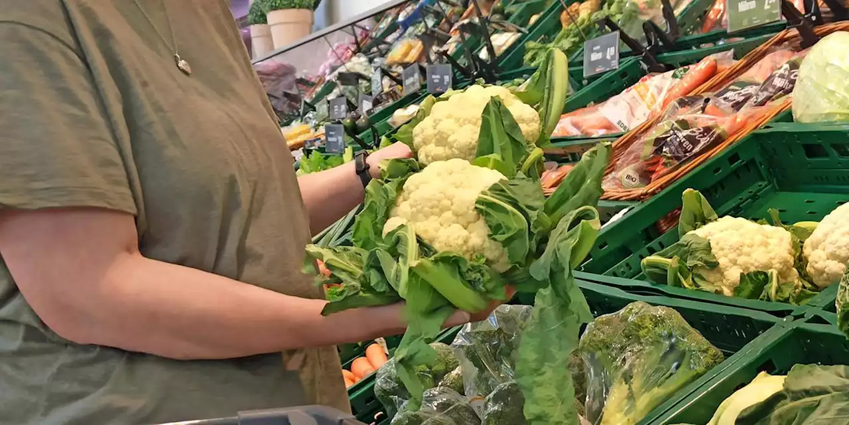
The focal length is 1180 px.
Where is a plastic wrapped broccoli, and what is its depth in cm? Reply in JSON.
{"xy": [491, 348], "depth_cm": 143.7}
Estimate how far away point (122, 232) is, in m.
1.16
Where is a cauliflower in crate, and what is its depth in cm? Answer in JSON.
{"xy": [733, 255], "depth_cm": 154.6}
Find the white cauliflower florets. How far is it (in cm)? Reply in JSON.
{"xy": [465, 124], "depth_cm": 131.0}
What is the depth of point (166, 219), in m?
1.20
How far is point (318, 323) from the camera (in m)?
1.19
